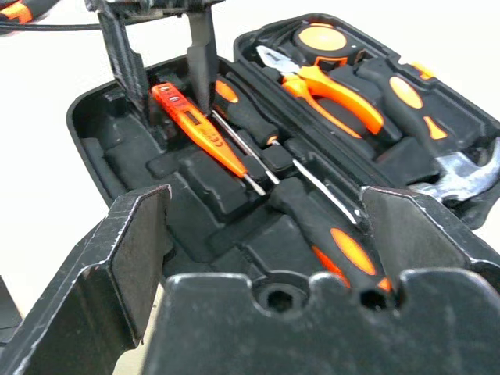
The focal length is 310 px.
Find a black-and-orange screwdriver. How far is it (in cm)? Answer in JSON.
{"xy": [181, 109], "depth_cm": 22.5}
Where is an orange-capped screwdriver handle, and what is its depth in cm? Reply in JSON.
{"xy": [322, 86], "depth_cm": 26.0}
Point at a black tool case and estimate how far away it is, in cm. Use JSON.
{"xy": [219, 327], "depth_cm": 4.3}
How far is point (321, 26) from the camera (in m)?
0.310
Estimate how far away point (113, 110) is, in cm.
23.4
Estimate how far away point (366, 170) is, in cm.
21.4
